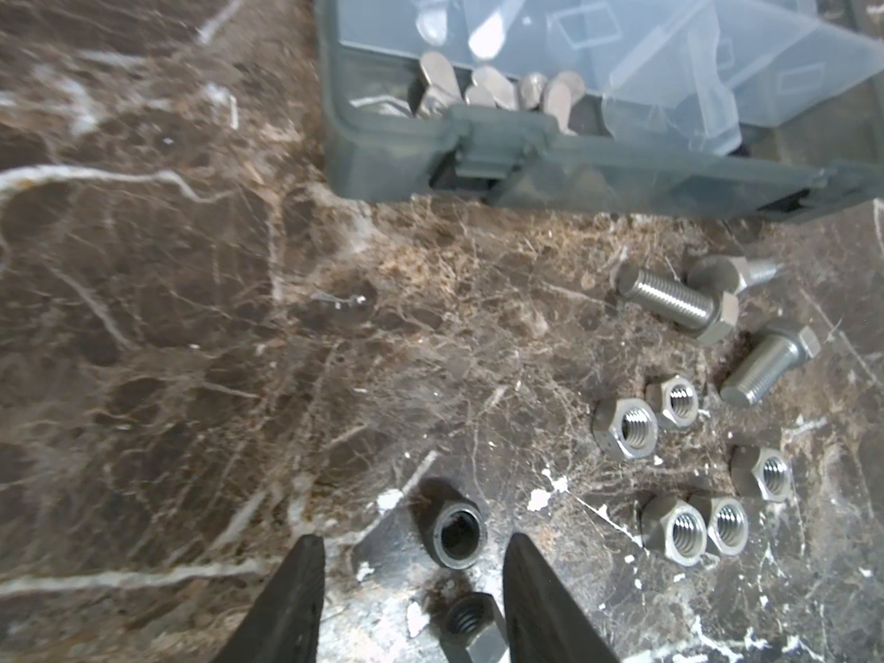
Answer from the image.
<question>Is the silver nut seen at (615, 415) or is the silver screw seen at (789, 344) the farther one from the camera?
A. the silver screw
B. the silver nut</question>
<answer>A</answer>
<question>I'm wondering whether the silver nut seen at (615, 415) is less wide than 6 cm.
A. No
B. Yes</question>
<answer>B</answer>
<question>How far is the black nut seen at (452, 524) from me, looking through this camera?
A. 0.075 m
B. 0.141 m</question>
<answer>B</answer>
